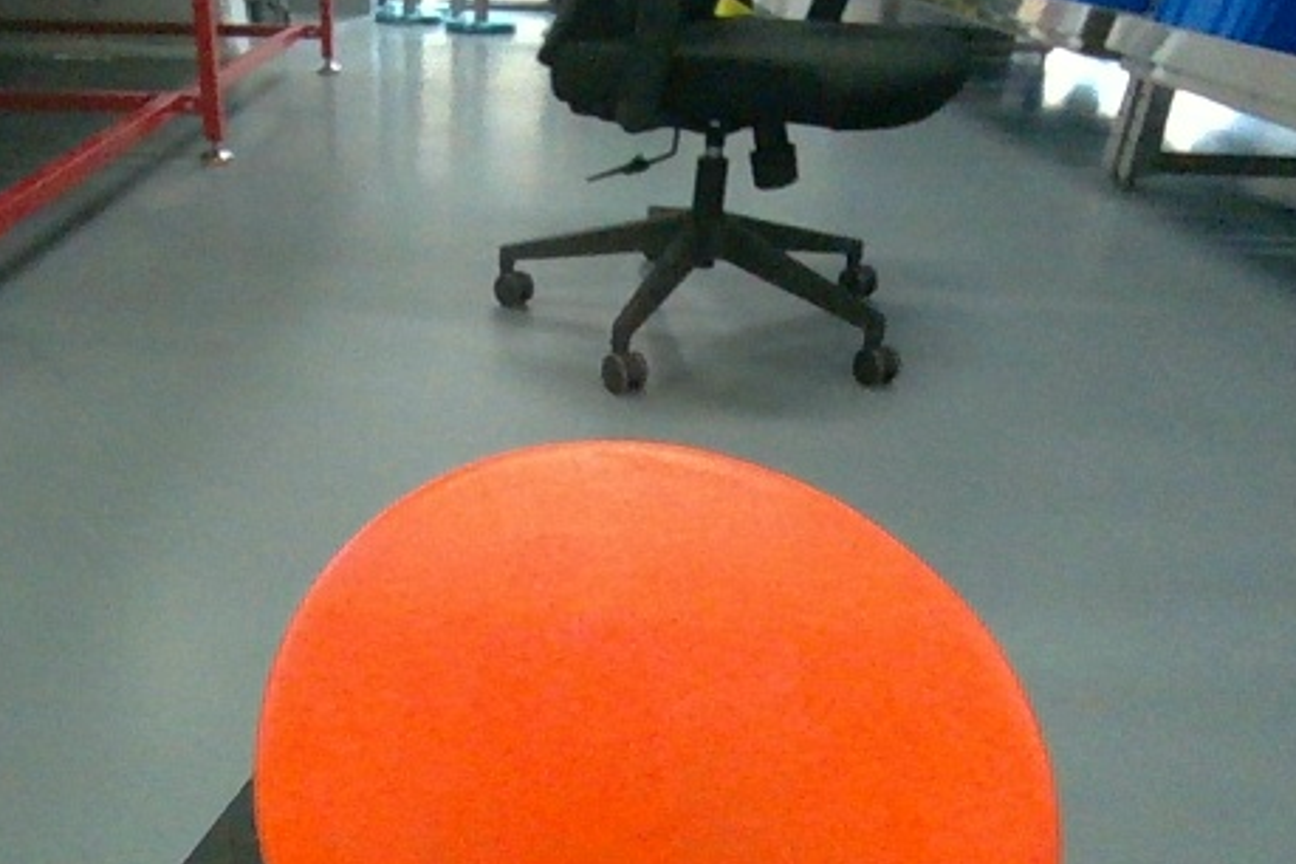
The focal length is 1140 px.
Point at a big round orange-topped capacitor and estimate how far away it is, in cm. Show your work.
Pixel: (662, 806)
Edge pixels: (258, 813), (1060, 813)
Span in the image = 1060 - 258 = 802 px
Physical span ≈ 4.5 cm
Depth = focal length · physical span / span in the image = 1140 · 4.5 / 802 = 6.4 cm
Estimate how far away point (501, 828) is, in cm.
6.2
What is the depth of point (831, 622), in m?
0.067
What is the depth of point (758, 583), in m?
0.068
